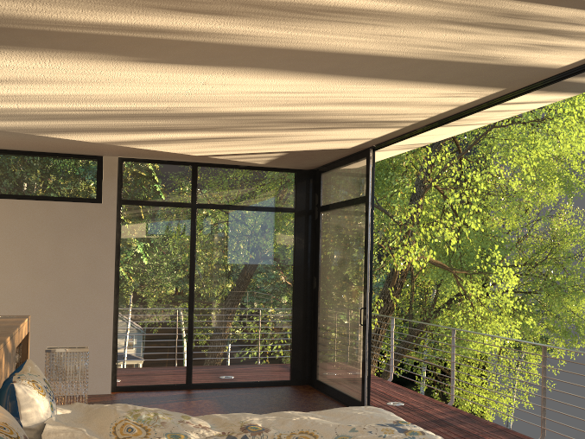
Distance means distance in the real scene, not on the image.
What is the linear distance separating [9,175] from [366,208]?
12.1ft

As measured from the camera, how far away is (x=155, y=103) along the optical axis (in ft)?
12.5

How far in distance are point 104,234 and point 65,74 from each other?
5.36m

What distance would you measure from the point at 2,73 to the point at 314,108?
195 cm

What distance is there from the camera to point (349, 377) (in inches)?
293

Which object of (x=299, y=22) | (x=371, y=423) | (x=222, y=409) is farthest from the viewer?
(x=222, y=409)

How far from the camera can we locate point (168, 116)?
4211mm

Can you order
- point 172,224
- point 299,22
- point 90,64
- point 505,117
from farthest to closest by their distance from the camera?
point 172,224 → point 505,117 → point 90,64 → point 299,22

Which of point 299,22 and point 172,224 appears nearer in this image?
point 299,22

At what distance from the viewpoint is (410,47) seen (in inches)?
124

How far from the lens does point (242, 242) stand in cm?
870

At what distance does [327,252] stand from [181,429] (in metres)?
4.98

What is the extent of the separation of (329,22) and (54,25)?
2.86 ft

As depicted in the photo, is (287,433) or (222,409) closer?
(287,433)

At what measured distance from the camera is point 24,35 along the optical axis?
2.47 m

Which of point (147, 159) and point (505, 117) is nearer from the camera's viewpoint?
point (505, 117)

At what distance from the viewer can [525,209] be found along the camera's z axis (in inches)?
811

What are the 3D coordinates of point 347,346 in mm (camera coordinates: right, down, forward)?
(546, 1263, 7520)

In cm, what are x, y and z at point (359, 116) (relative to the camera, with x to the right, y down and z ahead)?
(44, -67, 499)

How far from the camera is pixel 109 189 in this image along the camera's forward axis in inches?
325

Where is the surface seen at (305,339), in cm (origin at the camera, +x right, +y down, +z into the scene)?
(15, 138, 881)

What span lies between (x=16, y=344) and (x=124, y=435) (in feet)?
5.48

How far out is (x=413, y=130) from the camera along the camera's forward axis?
241 inches
